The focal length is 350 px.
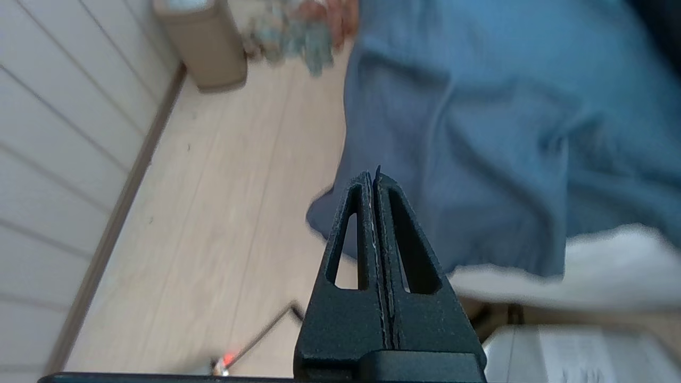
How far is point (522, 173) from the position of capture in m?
0.31

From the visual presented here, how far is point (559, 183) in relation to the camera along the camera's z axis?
1.009ft

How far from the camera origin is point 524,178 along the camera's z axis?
311 millimetres

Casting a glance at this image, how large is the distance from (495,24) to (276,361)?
2.479ft

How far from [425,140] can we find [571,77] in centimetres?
14.8

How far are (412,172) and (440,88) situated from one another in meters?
0.08

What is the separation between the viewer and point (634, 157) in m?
0.31

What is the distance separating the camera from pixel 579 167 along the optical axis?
32.5 centimetres

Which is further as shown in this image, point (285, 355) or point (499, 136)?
point (285, 355)

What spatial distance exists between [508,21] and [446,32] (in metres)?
0.07

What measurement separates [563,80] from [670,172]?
0.411 ft

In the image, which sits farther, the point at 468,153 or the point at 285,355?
the point at 285,355

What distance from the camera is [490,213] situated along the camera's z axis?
1.147ft

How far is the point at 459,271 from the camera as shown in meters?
0.43

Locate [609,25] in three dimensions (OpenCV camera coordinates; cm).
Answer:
(28.8, -17.3, 36.3)

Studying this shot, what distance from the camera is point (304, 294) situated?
865 mm

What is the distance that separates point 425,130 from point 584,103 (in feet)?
0.47

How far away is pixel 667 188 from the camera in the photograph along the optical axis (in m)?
0.31

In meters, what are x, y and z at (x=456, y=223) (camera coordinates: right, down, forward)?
(0.126, 0.035, 0.366)

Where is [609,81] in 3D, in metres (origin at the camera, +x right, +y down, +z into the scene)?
(0.262, -0.104, 0.330)
